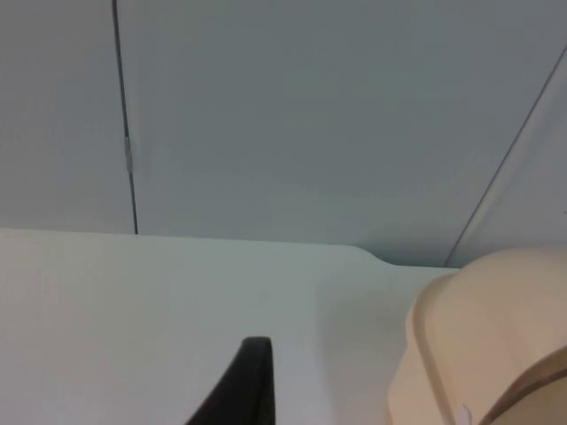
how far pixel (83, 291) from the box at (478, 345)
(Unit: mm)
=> ~404 mm
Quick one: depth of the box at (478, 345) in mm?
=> ~384 mm
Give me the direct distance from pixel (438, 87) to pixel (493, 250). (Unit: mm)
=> ~280 mm
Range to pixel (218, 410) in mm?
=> ~87 mm
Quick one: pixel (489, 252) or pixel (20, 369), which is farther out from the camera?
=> Pixel (489, 252)
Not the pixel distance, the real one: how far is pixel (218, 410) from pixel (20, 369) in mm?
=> ~497 mm
